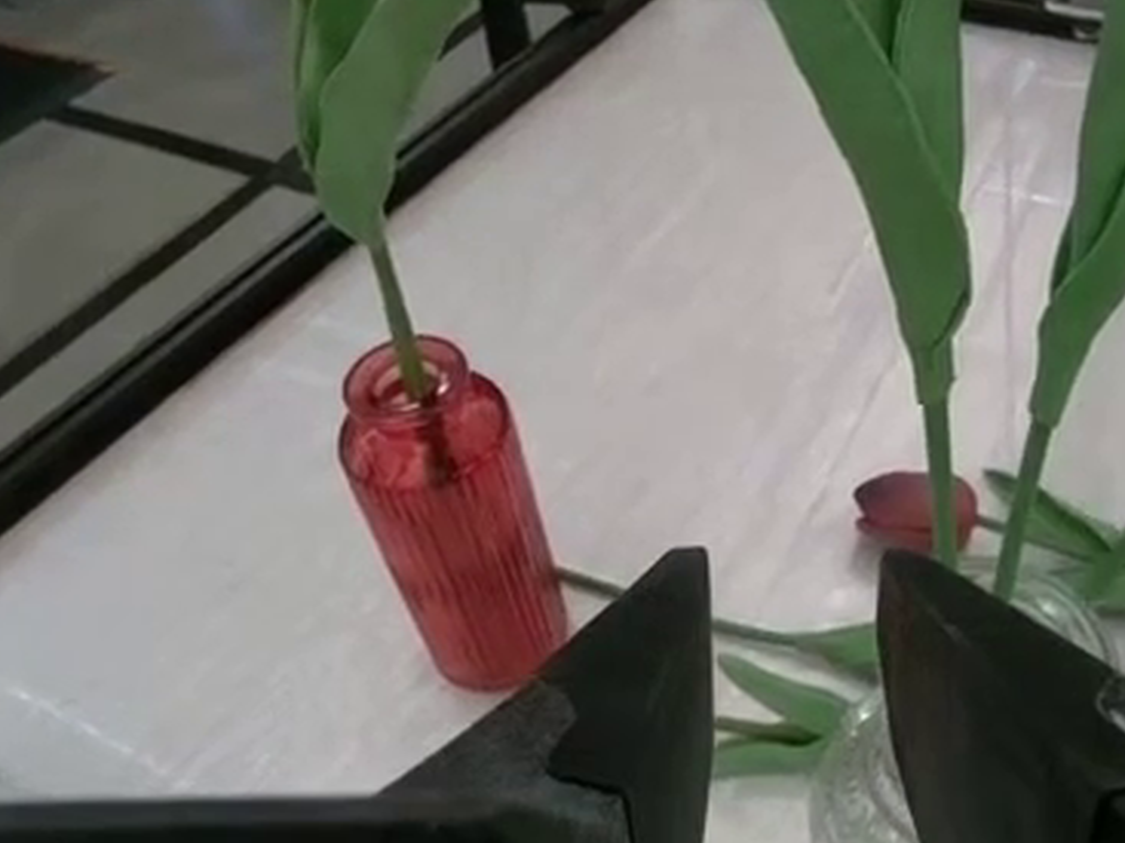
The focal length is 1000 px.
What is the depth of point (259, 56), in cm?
253.3
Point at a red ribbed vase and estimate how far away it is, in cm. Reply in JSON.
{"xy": [452, 516], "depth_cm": 29.1}
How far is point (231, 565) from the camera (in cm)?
40.3
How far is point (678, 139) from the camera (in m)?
0.604
